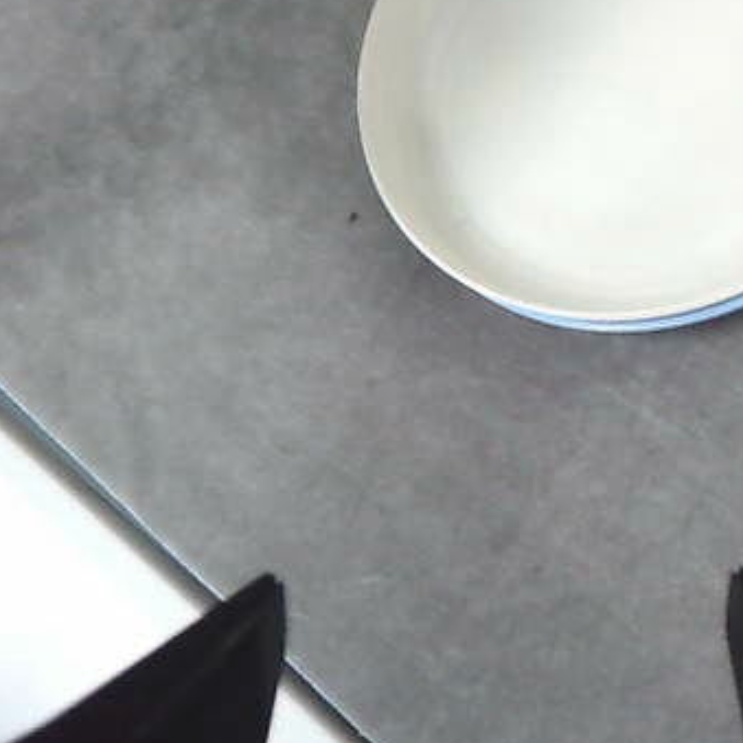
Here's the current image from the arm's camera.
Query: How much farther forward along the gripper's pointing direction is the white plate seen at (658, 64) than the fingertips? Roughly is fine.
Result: around 28 centimeters
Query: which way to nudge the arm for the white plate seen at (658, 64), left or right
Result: right
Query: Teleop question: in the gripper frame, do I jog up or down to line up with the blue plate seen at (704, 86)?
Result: up
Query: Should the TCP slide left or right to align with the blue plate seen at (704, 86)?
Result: right
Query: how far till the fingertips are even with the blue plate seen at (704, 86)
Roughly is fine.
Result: around 26 centimeters
